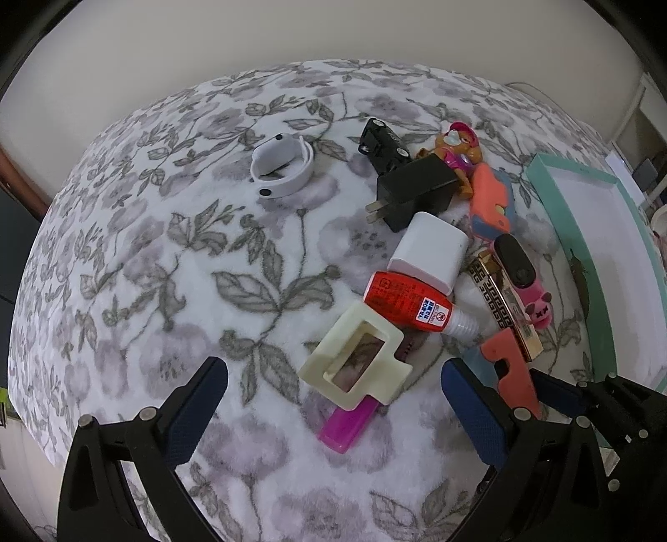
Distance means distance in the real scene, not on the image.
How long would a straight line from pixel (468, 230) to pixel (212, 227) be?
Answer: A straight line from pixel (468, 230) to pixel (212, 227) would be 20.4 cm long.
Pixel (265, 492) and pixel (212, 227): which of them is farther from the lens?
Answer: Comparing pixel (265, 492) with pixel (212, 227), the object at greater depth is pixel (212, 227).
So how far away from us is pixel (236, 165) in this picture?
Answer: By my estimate, pixel (236, 165) is 21.4 cm from the camera.
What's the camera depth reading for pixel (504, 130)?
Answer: From the viewpoint of this photo, pixel (504, 130) is 22.0 cm away.
